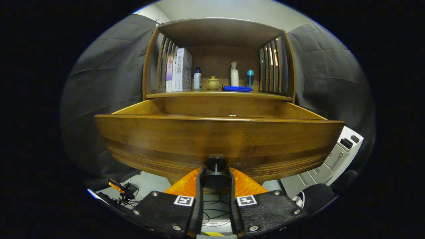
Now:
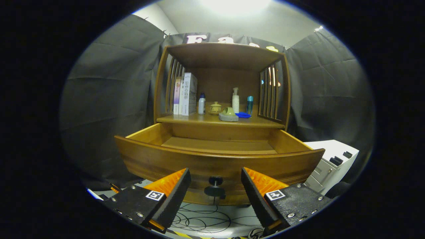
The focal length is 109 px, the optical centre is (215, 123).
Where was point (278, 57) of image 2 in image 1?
[278, 33]
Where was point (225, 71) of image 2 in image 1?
[222, 48]
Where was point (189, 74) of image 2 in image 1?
[182, 49]
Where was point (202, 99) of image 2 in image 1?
[198, 74]
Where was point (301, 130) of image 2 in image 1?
hidden
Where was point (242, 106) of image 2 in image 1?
[242, 81]
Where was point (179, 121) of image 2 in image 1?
[172, 94]
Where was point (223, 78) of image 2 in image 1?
[220, 54]
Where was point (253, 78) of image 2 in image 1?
[252, 55]
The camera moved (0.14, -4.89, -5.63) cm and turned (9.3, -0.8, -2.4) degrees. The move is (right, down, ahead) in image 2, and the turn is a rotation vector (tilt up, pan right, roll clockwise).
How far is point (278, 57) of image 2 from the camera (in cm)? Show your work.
In image 1: (278, 33)
Lens distortion: too large to triangulate
Estimated depth ≈ 36.3 cm
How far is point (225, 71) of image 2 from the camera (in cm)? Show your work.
In image 1: (222, 48)
Lens distortion: too large to triangulate
Estimated depth ≈ 66.7 cm
